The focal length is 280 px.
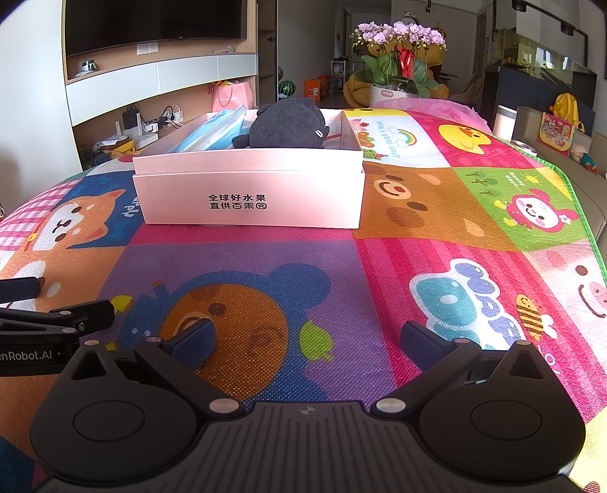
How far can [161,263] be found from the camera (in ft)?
0.646

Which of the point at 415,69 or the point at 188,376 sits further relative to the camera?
the point at 415,69

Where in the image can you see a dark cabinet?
[542, 83]

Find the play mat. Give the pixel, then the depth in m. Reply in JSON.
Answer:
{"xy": [474, 236], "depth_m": 0.252}

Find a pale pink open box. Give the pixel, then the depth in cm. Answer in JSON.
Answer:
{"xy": [250, 201], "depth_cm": 22.1}

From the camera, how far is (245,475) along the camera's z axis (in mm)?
37

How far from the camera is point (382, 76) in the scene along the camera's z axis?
0.994 m

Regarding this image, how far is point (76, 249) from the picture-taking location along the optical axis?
0.210 metres

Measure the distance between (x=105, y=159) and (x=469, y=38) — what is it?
547.8 cm

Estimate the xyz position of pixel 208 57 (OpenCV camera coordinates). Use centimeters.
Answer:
(-63.2, -127.5, 140.8)

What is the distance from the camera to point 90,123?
1.025m

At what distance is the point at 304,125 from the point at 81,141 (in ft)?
4.715

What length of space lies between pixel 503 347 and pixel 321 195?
172mm

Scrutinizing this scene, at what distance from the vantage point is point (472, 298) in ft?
0.581

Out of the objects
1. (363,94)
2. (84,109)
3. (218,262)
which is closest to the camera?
(218,262)

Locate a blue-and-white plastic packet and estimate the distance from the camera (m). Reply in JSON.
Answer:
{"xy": [216, 132], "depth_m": 0.261}

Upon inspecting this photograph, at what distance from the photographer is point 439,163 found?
1.280 feet

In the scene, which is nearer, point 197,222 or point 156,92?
point 197,222

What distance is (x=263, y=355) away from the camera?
142 millimetres

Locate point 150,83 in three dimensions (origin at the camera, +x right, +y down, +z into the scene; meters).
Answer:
(-0.814, -0.898, 1.104)

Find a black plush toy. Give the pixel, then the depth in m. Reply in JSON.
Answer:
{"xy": [289, 123], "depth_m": 0.256}

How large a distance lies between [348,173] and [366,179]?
12.3 centimetres
